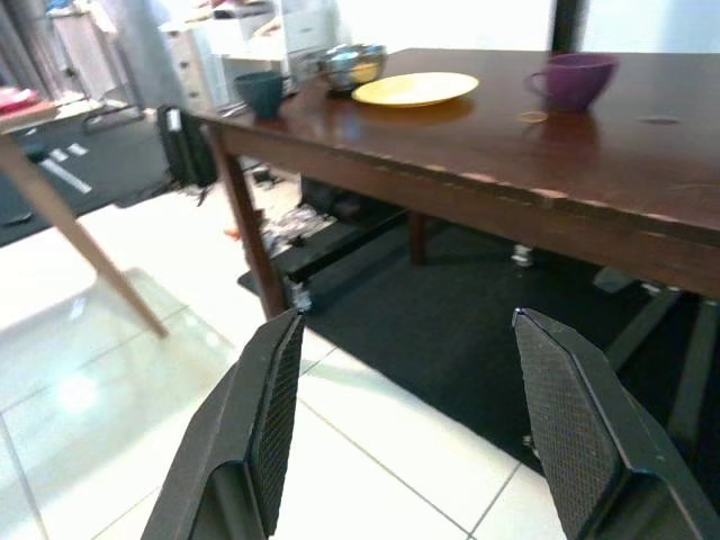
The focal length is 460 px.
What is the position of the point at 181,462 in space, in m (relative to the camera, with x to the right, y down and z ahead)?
(-0.027, 0.030, 0.070)

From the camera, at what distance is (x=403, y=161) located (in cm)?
53.7

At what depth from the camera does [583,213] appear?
412mm

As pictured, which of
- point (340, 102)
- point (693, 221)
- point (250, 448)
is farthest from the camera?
point (340, 102)

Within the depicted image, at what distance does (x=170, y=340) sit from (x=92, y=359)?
0.205 metres

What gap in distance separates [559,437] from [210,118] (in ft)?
2.915

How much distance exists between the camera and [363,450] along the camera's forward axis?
935mm

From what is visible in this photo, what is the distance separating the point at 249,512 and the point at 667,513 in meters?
0.059

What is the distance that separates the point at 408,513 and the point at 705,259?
67.2 centimetres

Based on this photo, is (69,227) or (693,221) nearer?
(693,221)

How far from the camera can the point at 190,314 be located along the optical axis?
1376mm

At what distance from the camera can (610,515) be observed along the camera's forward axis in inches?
2.77

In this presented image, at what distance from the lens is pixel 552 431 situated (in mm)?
88

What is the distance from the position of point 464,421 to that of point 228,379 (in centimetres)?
95.3

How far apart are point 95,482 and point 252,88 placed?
2.765ft

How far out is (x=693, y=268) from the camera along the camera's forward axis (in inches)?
14.58

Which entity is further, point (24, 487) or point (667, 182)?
point (24, 487)

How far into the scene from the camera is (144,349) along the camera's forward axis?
4.120 feet

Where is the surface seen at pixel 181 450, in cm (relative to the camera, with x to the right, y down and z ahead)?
(-2.9, 3.0, 7.2)

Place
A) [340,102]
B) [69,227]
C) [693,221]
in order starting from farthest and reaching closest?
[69,227] > [340,102] > [693,221]

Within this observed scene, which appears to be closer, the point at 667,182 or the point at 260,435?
the point at 260,435

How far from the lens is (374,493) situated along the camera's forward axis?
85.7cm

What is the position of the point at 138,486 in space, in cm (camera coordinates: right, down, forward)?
(-44.6, 44.8, 91.3)
